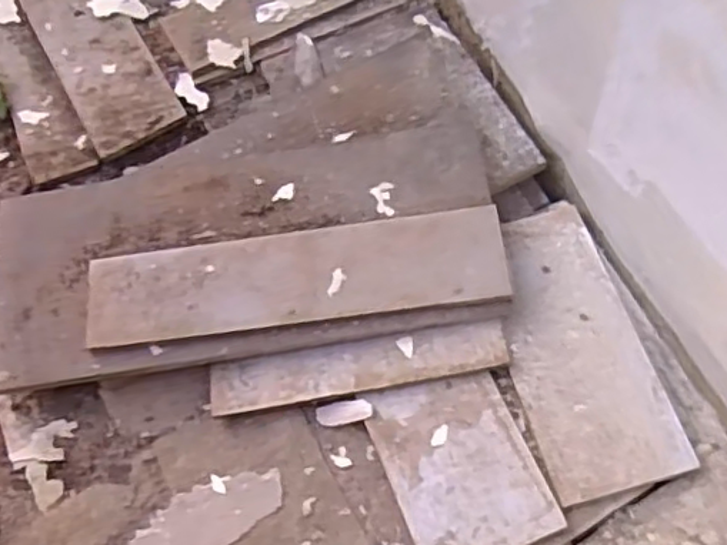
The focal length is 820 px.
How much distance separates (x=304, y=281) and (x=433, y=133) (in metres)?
0.148

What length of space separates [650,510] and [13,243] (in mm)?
477

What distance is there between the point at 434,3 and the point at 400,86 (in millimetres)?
94

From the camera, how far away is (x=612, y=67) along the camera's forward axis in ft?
1.610

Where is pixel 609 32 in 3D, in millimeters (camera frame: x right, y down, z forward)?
(142, -139, 478)

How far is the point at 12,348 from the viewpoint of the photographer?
56.2 cm

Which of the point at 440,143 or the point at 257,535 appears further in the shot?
the point at 440,143

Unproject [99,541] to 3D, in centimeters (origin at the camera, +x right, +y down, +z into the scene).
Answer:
(-17.0, 17.3, 52.6)

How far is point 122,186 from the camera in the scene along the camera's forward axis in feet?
2.004

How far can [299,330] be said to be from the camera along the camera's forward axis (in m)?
0.537

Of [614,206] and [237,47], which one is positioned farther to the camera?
[237,47]

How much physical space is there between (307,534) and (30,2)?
1.668ft

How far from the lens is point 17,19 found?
72.2cm

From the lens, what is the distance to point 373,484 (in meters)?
0.525

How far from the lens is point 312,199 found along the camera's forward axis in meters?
0.580

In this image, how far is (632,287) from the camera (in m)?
0.569

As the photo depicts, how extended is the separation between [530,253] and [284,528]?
0.804 feet

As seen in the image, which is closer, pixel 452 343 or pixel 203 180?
pixel 452 343

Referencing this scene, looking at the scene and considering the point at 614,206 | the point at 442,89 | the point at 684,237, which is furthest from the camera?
the point at 442,89

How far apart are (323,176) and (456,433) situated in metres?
0.203

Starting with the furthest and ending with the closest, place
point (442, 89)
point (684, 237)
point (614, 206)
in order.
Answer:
point (442, 89)
point (614, 206)
point (684, 237)

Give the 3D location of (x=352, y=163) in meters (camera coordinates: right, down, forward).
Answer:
(-0.008, -0.079, 0.593)

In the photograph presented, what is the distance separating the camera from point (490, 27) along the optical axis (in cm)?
61.9
